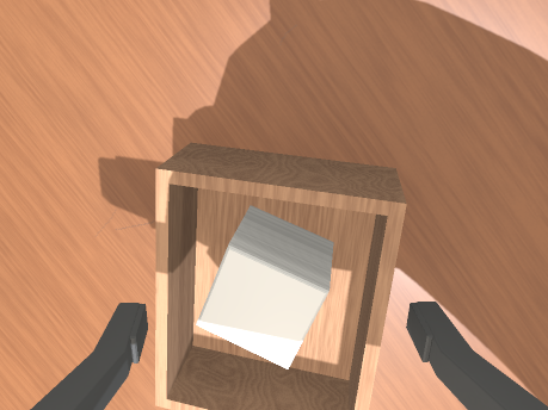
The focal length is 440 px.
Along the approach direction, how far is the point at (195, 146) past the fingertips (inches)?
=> ~1.6 inches
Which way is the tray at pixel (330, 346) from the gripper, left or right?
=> right
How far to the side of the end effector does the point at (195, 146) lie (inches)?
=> left 1.1 inches
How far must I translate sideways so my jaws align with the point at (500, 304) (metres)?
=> right 0.079 metres
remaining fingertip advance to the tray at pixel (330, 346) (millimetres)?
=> ~24 millimetres
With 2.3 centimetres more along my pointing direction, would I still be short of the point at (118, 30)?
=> yes
